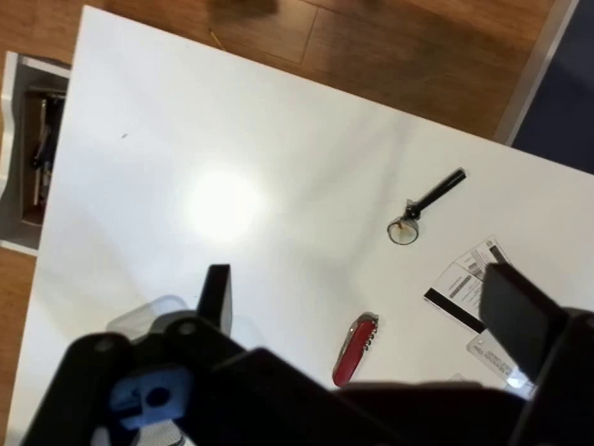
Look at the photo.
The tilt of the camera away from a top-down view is 15°.
